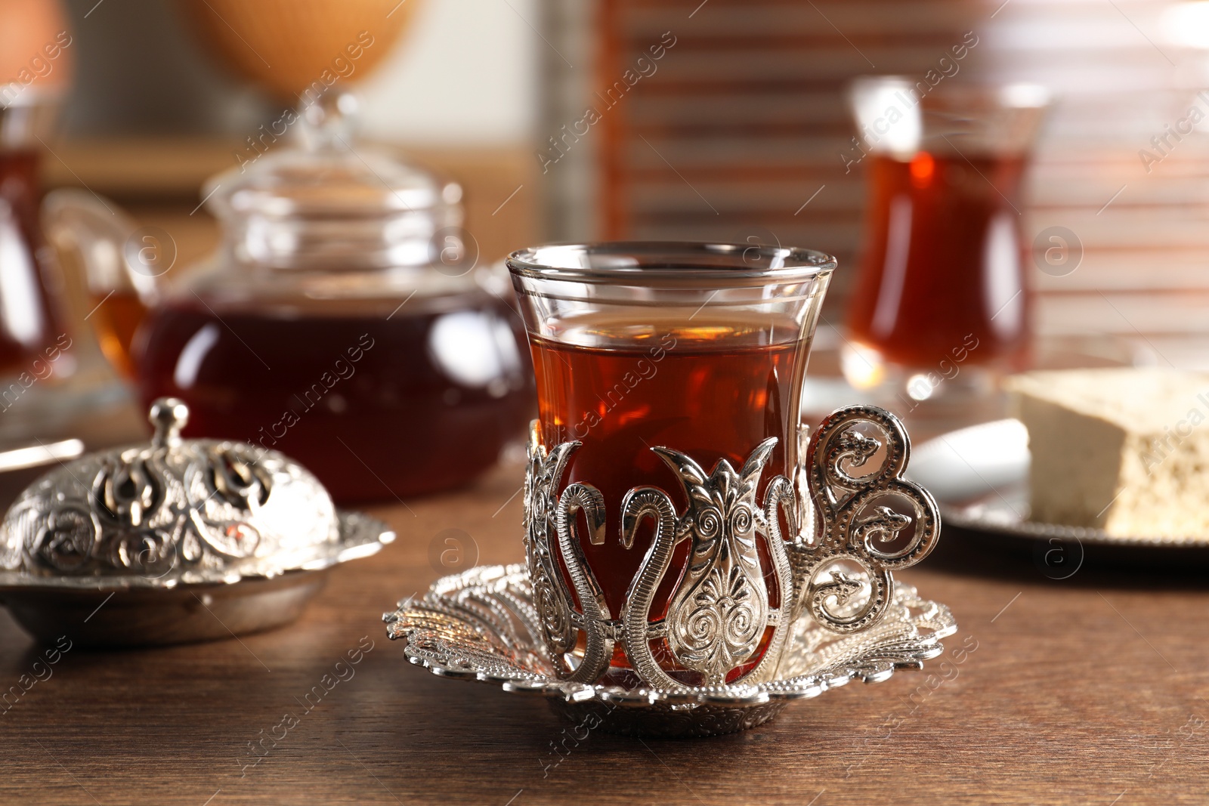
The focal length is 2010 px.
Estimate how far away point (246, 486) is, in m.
0.476
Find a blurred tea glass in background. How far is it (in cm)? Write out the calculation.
Position in the image: (941, 237)
Endpoints: (931, 399), (950, 84)
Apparent size = sqrt((950 - 931)^2 + (399 - 84)^2) = 316 px
Actual size ≈ 10.9 cm
Depth = focal length * actual size / apparent size = 2010 * 10.9 / 316 = 69.3 cm
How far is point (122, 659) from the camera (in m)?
0.467
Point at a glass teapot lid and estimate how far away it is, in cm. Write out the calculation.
Position in the image: (332, 199)
Endpoints: (203, 187), (459, 209)
Apparent size = sqrt((459 - 203)^2 + (209 - 187)^2) = 257 px
Actual size ≈ 7.7 cm
Depth = focal length * actual size / apparent size = 2010 * 7.7 / 257 = 60.2 cm
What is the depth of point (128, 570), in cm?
46.0
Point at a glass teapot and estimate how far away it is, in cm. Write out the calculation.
Position in the image: (322, 316)
Endpoints: (54, 196), (529, 413)
Apparent size = sqrt((529 - 54)^2 + (413 - 196)^2) = 522 px
Actual size ≈ 15.6 cm
Depth = focal length * actual size / apparent size = 2010 * 15.6 / 522 = 60.1 cm
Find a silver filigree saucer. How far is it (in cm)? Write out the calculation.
Position in the image: (519, 658)
Endpoints: (388, 634), (940, 653)
Apparent size = sqrt((940 - 388)^2 + (653 - 634)^2) = 552 px
Actual size ≈ 11.7 cm
Depth = focal length * actual size / apparent size = 2010 * 11.7 / 552 = 42.6 cm
